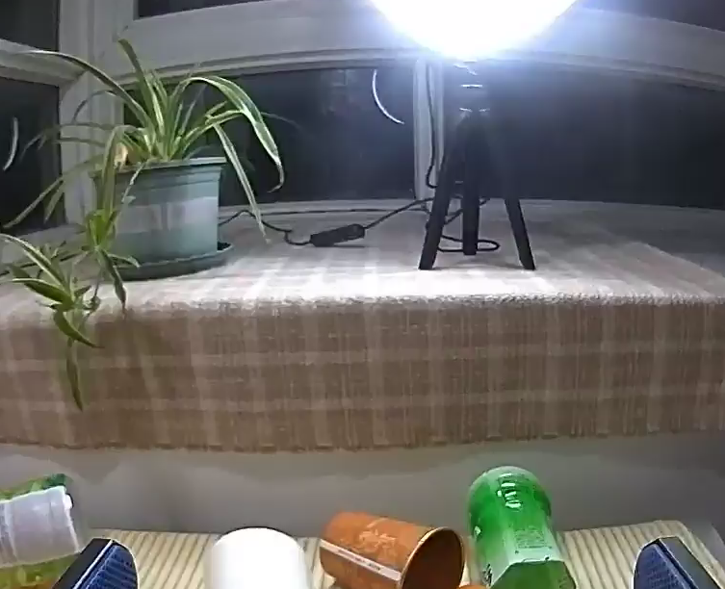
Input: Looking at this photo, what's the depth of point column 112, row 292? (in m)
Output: About 0.505 m.
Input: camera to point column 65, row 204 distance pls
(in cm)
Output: About 116.8 cm.
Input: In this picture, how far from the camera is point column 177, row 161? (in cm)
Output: About 56.5 cm.
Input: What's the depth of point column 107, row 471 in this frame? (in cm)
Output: About 50.9 cm.
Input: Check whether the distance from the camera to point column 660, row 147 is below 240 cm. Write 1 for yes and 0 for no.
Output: 1
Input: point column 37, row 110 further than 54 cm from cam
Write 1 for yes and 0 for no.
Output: 1
